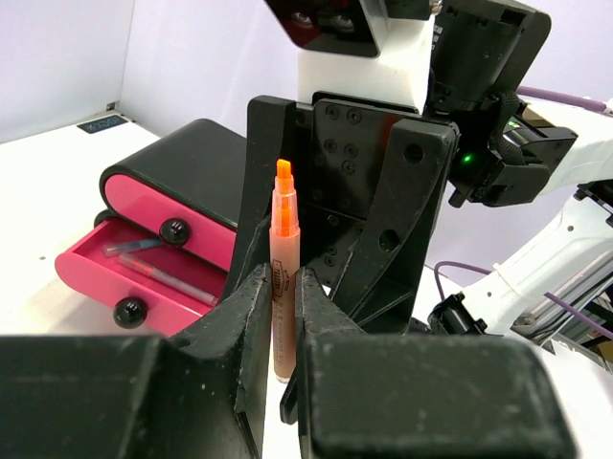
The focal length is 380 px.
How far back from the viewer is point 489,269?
0.797 metres

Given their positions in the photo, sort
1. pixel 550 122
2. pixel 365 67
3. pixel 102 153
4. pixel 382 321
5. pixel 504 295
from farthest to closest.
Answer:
pixel 102 153
pixel 504 295
pixel 550 122
pixel 382 321
pixel 365 67

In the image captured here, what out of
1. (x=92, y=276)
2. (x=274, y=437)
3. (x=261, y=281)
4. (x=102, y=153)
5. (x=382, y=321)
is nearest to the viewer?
(x=261, y=281)

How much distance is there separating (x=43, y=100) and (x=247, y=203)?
688 millimetres

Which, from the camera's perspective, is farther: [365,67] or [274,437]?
[274,437]

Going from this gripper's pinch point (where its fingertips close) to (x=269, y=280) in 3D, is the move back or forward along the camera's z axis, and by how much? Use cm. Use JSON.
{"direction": "back", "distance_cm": 1.9}

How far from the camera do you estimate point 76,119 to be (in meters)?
0.750

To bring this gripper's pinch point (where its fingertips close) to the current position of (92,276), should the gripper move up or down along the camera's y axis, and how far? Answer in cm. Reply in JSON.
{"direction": "down", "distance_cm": 2.5}

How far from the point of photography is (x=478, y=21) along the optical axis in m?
0.181

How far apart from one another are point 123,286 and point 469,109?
326mm

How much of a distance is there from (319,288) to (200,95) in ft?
2.520

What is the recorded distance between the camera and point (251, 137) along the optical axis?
16.6 cm

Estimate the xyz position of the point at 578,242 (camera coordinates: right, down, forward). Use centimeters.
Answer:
(31.4, 1.0, 41.8)

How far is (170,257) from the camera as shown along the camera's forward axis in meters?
0.444

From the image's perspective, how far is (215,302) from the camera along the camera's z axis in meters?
0.424

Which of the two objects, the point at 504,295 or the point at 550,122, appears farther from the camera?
the point at 504,295

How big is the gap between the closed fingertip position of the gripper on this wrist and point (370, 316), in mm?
42

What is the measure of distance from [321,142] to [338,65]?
0.032m

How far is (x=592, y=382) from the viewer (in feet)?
2.511

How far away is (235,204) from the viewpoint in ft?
1.309

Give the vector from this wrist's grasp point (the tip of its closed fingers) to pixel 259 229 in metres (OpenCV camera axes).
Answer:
(-0.012, -0.019, 0.016)

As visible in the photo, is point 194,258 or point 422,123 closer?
point 422,123

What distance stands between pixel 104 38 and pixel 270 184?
74.7cm

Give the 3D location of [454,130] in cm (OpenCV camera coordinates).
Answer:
(5.8, -3.8, 14.0)

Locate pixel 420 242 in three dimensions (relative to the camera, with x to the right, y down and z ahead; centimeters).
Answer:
(5.1, 0.4, 15.8)

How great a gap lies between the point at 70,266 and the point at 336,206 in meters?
0.302

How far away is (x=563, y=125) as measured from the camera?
270 millimetres
